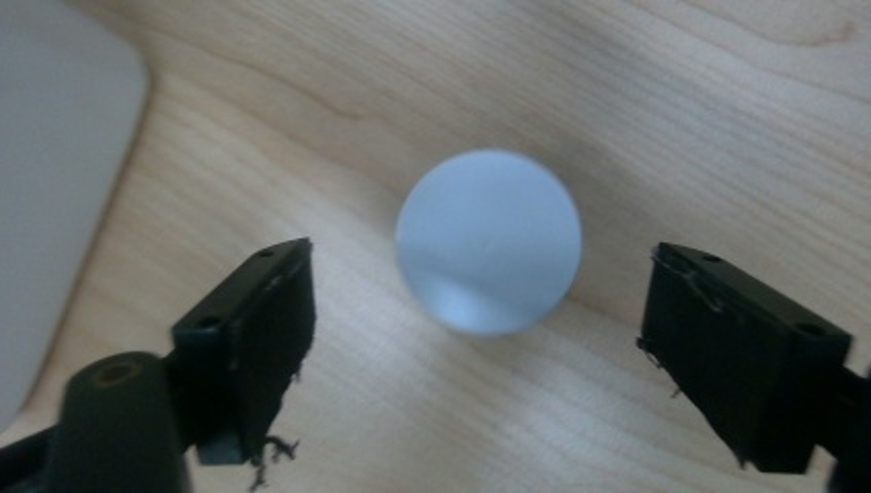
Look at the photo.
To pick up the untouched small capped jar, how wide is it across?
My estimate is 0.040 meters.
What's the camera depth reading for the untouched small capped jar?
Roughly 0.096 meters from the viewpoint.
